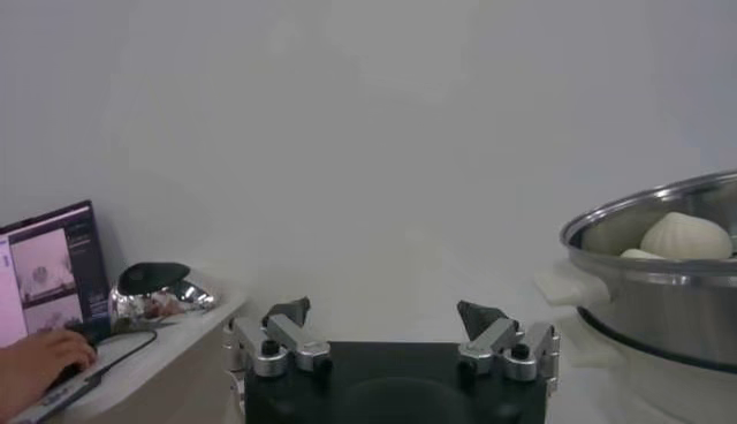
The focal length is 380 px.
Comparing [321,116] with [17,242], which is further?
[17,242]

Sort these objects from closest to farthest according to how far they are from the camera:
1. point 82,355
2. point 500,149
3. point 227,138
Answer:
point 82,355, point 500,149, point 227,138

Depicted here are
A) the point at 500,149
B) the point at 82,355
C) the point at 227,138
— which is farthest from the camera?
the point at 227,138

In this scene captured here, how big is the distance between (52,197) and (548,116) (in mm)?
922

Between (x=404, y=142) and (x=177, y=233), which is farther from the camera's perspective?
(x=177, y=233)

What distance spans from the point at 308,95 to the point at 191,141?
23.0 cm

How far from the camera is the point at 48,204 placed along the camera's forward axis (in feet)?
2.40

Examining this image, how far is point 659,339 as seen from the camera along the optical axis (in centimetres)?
26.5

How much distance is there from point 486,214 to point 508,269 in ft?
0.32

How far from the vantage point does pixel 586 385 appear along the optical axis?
474mm

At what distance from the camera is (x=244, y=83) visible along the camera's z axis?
2.191 feet

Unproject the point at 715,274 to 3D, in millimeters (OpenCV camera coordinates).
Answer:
(207, 34, 224)

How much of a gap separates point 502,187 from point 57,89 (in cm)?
83.9

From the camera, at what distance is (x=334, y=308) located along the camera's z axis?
26.70 inches

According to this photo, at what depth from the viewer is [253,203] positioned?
680 millimetres

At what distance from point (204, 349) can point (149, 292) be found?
0.522 feet

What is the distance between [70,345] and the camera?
18.52 inches

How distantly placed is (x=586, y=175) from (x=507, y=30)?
269 mm

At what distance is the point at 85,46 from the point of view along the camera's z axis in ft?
2.30

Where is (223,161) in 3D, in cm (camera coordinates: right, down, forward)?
(-26.0, -10.1, 68.2)

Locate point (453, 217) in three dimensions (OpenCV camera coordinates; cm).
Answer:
(14.3, -0.2, 64.3)

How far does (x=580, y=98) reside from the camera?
0.61 meters
